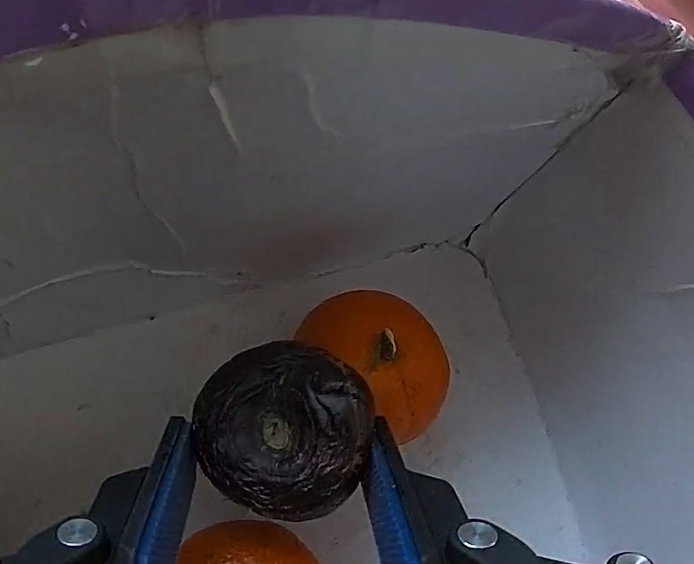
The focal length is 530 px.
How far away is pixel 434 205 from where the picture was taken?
0.516ft

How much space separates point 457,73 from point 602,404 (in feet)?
0.373

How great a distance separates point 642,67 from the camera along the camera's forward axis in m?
0.102

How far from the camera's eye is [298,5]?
0.075 metres

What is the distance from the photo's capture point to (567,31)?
0.091 m

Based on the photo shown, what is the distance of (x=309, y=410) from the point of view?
10.9 centimetres

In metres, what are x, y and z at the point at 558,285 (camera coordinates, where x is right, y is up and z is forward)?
(0.068, -0.001, 0.161)

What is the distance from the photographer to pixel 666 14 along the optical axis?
65.0cm

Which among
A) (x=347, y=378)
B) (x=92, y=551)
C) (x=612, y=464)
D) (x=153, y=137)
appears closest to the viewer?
(x=92, y=551)

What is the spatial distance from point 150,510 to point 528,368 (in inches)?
5.53

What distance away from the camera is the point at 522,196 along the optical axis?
0.527ft

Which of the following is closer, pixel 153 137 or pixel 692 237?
pixel 153 137

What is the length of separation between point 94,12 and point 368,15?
4.3cm

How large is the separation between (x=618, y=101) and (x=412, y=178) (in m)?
0.059

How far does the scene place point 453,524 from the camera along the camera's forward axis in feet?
0.276

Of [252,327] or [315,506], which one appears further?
[252,327]

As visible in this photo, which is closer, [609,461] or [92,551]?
[92,551]

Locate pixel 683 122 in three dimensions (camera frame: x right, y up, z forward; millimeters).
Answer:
(80, 37, 103)

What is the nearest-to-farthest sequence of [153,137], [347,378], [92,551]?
1. [92,551]
2. [153,137]
3. [347,378]

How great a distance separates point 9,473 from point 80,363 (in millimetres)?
41

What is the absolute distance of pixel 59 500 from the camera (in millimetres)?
127

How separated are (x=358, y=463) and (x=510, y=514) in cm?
8.8

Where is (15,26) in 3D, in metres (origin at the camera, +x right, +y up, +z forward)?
(-0.045, 0.037, 0.058)
